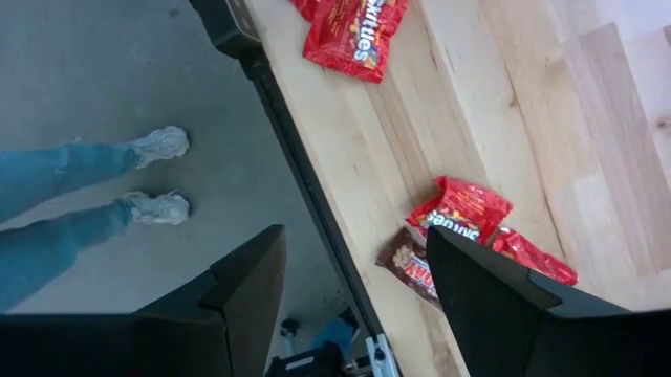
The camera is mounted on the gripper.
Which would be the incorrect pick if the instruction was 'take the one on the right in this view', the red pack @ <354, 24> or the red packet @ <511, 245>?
the red pack
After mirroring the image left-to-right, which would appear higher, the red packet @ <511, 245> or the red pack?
the red pack
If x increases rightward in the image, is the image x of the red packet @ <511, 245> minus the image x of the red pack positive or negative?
positive
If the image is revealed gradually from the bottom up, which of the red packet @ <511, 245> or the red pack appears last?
the red pack
